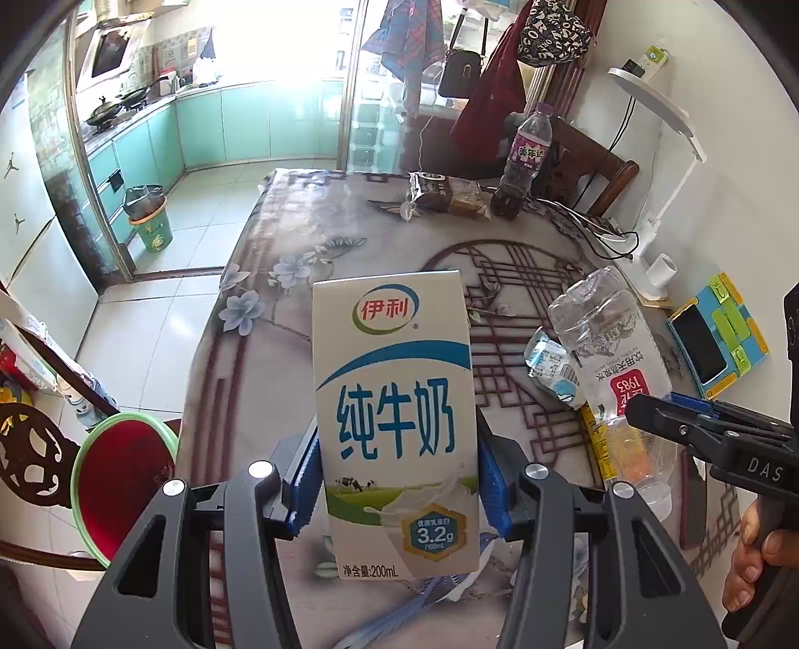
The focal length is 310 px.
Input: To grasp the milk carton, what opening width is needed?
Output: The milk carton: about 5.0 cm.
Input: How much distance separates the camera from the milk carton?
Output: Estimated at 9.6 cm.
